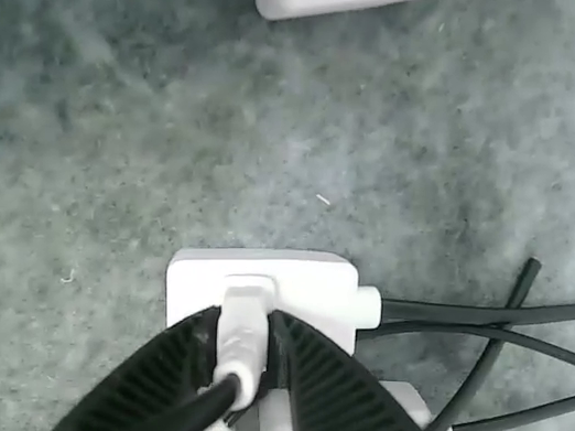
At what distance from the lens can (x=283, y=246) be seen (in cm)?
13.7

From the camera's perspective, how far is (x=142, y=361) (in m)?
0.099

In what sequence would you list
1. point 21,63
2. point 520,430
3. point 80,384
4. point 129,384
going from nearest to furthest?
1. point 129,384
2. point 21,63
3. point 80,384
4. point 520,430

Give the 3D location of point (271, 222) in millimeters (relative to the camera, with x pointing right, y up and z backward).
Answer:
(-4, -2, -134)

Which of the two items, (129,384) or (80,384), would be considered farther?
(80,384)

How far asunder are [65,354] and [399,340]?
97 millimetres

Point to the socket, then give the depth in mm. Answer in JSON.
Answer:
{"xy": [308, 287], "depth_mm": 128}

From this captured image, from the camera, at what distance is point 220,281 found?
0.128m

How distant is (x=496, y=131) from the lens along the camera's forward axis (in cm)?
13.7

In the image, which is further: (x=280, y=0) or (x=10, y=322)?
(x=10, y=322)

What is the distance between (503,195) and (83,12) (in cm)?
11.8

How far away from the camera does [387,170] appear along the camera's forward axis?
0.443 feet

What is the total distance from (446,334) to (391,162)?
2.26 inches

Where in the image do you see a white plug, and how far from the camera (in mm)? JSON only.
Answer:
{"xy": [245, 303], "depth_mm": 119}

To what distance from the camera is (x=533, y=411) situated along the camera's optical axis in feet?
0.538

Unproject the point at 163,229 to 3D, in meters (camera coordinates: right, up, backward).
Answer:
(-0.033, -0.004, -0.130)

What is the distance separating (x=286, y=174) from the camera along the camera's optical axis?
131 mm

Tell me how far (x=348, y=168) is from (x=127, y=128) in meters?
0.057

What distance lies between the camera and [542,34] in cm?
13.1
